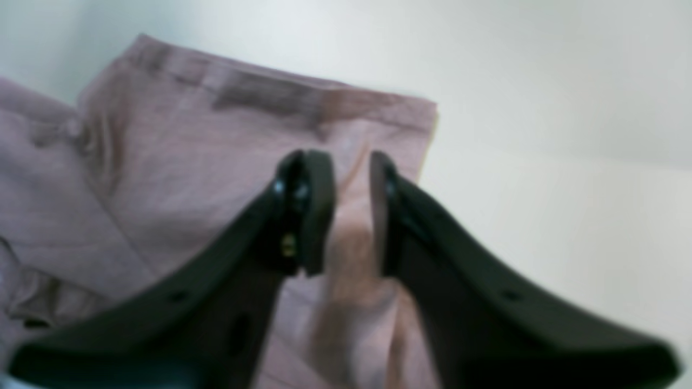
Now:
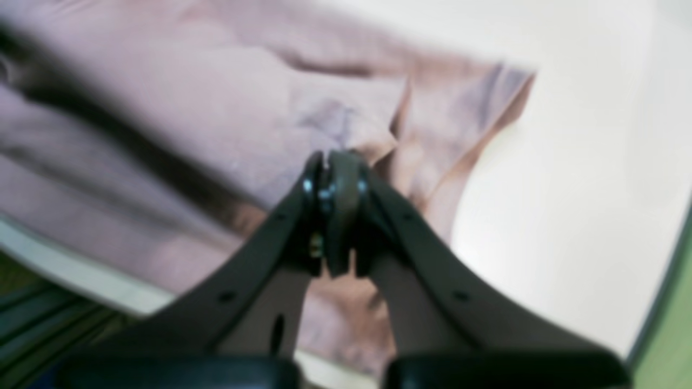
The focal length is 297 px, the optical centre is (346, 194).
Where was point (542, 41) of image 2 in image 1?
[573, 249]
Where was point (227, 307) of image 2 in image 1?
on the gripper
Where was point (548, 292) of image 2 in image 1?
out of view
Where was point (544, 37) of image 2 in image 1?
[576, 243]
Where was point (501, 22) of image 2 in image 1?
[514, 228]
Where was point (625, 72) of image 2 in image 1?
out of view
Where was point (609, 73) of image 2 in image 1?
[676, 284]
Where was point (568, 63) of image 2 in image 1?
[612, 274]
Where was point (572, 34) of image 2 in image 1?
[619, 236]
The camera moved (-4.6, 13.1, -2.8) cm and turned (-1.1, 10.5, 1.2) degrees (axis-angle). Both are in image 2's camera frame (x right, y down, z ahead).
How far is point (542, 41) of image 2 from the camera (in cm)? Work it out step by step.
Match in image 1: (573, 249)
Lens distortion: small
Without the rotation = (573, 249) rotated by (1.1, -10.5, -1.2) degrees = (497, 234)
Shift in y = 234 - 41 = 193 px
Pixels from centre = 234 - 194 = 40 px
Depth = (focal length × move down - pixels from centre × move ahead) / shift = (297 × 13.1 - 40 × (-2.8)) / 193 = (3890.7 - (-112)) / 193 = 4002.7 / 193 = 20.7 cm
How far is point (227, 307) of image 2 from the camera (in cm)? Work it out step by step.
Match in image 1: it moves with the camera, so can't triangulate
Estimated depth ≈ 5.4 cm
